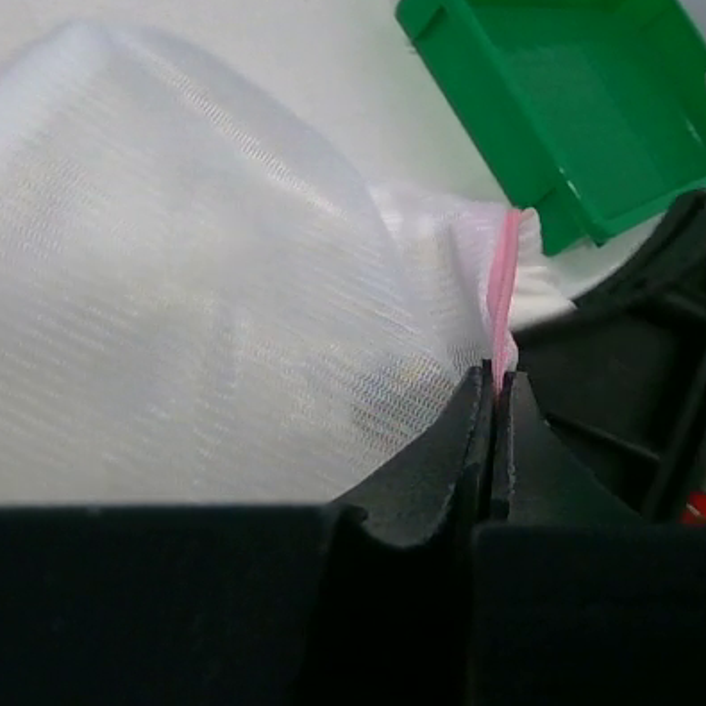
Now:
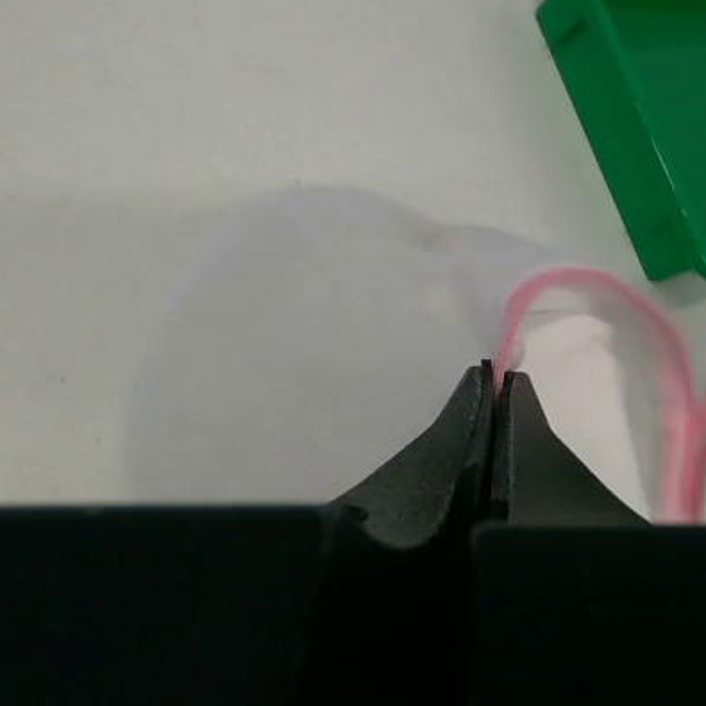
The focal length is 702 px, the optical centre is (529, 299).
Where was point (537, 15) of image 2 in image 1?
[396, 13]
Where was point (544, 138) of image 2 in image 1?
[419, 127]
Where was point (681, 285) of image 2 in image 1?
[576, 253]
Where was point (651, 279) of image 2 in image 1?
[546, 254]
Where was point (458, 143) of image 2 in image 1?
[331, 135]
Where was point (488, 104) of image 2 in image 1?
[358, 97]
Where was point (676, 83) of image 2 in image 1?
[544, 73]
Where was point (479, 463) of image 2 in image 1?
on the gripper
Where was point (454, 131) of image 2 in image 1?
[325, 123]
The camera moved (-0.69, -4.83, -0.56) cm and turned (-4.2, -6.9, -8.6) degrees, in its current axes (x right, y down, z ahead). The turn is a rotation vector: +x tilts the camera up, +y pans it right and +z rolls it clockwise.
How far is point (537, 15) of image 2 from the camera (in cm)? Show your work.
Same point in image 1: (396, 13)
Lens distortion: small
Without the rotation = (396, 13) rotated by (4.2, 6.9, 8.6) degrees = (528, -56)
Parallax in y = -56 - 15 = -71 px
Pixels from centre = -56 - 299 = -355 px
Depth = (focal length * move down - pixels from centre * move ahead) / parallax = (702 * (-4.83) - (-355) * (-0.56)) / (-71) = (-3390.66 - 198.8) / (-71) = -3589.46 / (-71) = 50.6 cm
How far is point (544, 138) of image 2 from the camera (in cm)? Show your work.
Same point in image 1: (419, 127)
Lens distortion: small
Without the rotation = (419, 127) rotated by (4.2, 6.9, 8.6) degrees = (534, 65)
Parallax in y = 65 - 138 = -73 px
Pixels from centre = 65 - 299 = -234 px
Depth = (focal length * move down - pixels from centre * move ahead) / parallax = (702 * (-4.83) - (-234) * (-0.56)) / (-73) = (-3390.66 - 131.04) / (-73) = -3521.7 / (-73) = 48.2 cm
